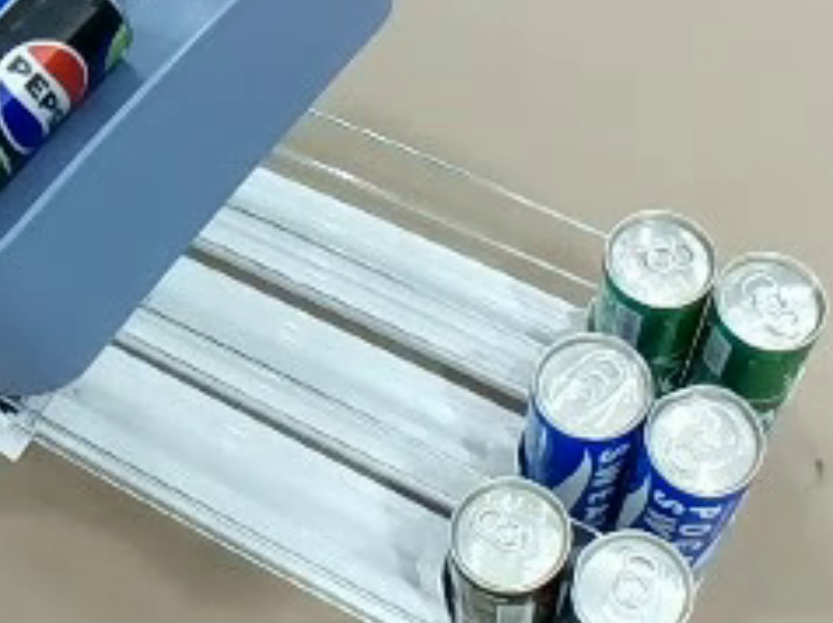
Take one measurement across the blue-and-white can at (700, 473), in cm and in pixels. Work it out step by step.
Physical span ≈ 4.7 cm
Edges: (646, 442), (744, 498)
Apparent span = √((744 − 646)² + (498 − 442)²) = 113 px
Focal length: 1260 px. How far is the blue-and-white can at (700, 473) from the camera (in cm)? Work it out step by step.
Distance = focal length × physical span / apparent span = 1260 × 4.7 / 113 = 52.4 cm
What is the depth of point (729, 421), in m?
0.51
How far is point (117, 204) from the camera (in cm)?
43.6
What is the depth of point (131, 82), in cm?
52.8
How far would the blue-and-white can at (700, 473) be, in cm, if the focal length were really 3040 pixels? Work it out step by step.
Distance = focal length × physical span / apparent span = 3040 × 4.7 / 113 = 126.4 cm
